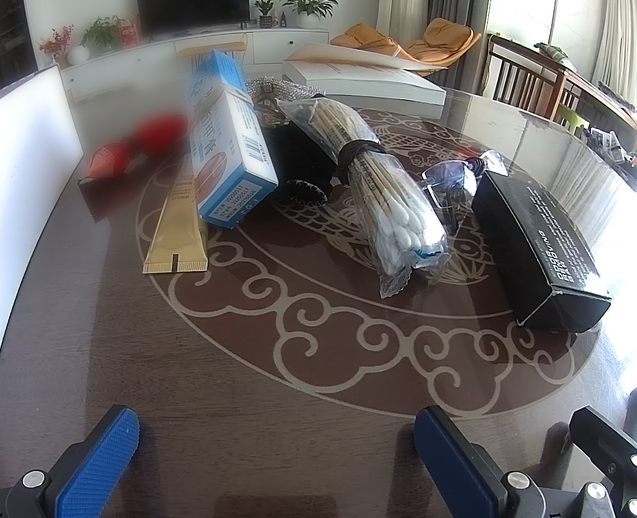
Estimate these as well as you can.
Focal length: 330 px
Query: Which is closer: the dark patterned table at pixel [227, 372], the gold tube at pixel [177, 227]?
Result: The dark patterned table.
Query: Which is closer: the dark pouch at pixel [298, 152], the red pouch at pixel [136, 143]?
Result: The dark pouch.
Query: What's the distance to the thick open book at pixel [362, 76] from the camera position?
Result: About 388 mm.
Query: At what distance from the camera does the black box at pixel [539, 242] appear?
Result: About 147 mm.
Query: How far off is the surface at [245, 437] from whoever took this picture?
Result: About 101 mm.
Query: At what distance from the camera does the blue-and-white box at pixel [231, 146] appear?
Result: About 153 mm.
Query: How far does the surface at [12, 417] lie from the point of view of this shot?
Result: About 85 mm.
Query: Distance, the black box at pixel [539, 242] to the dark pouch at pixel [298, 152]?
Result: About 140 mm.
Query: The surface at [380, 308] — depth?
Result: About 148 mm.
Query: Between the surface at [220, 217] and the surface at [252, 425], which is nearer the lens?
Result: The surface at [252, 425].
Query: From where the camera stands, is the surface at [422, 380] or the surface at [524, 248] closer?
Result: The surface at [422, 380].
